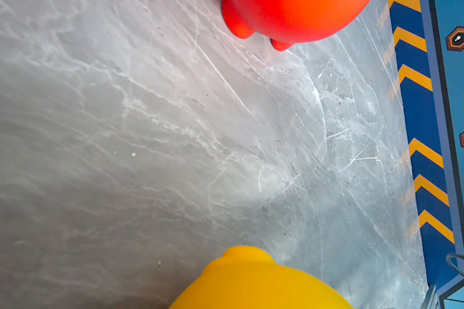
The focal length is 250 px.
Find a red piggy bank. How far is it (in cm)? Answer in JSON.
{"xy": [291, 4], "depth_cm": 13.9}
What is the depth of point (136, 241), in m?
0.119
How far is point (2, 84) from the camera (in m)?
0.090
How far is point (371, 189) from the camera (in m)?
0.352
